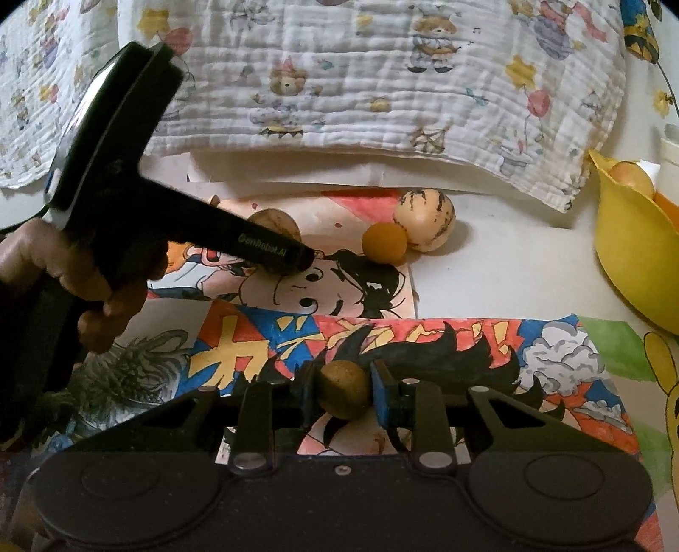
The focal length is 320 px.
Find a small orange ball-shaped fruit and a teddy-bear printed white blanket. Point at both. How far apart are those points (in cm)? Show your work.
Small orange ball-shaped fruit: at (385, 241), depth: about 23.7 cm
Teddy-bear printed white blanket: at (360, 85), depth: about 21.7 cm
Difference across the image: about 13.1 cm
Depth difference = 23.7 - 21.7 = 2.0 cm
Straight-line distance = sqrt(difference across the image^2 + depth difference^2) = sqrt(13.1^2 + 2.0^2) = 13.3 cm
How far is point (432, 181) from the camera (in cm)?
28.4
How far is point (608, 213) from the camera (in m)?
0.19
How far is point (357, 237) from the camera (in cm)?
28.1
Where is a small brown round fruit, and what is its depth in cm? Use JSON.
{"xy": [343, 392], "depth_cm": 12.7}
